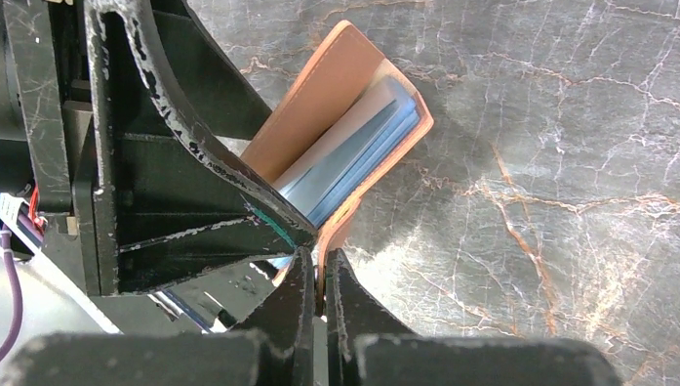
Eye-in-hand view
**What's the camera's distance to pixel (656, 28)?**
7.1 inches.

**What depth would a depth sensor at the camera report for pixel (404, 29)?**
9.1 inches.

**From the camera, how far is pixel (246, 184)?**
5.5 inches.

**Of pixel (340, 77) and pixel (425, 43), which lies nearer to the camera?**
Pixel (340, 77).

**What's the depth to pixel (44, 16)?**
4.2 inches.

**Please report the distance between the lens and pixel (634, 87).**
7.2 inches.

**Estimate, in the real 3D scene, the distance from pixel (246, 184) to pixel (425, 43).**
5.4 inches.

